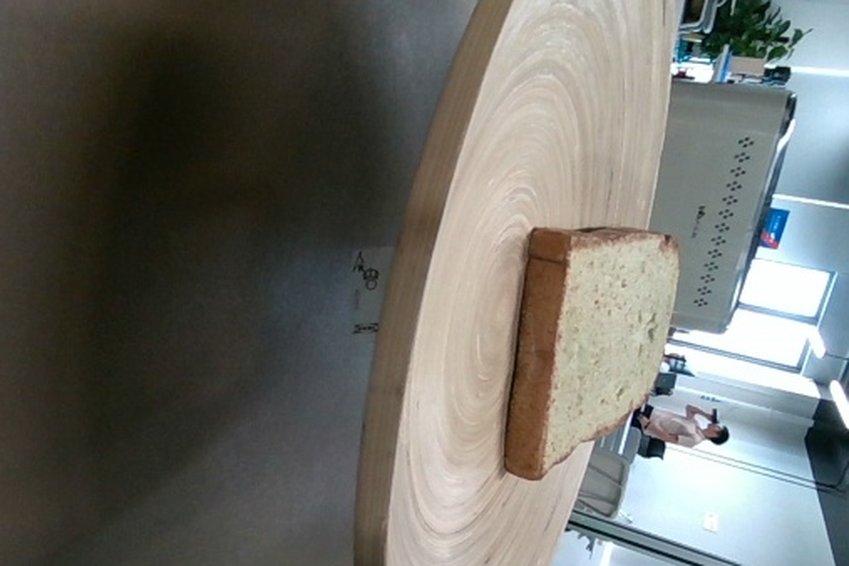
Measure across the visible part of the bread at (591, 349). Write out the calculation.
True span ≈ 9.4 cm
Edge pixels: (580, 443), (607, 229)
Apparent span = √((607 − 580)² + (443 − 229)²) = 216 px
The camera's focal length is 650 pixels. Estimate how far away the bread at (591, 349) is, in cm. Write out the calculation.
Distance from the camera = focal length × true span / apparent span = 650 × 9.4 / 216 = 28.3 cm
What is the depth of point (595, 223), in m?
0.29
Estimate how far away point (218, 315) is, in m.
0.19
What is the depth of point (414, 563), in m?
0.20
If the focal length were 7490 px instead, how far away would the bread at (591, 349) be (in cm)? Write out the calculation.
Distance from the camera = focal length × true span / apparent span = 7490 × 9.4 / 216 = 326.0 cm
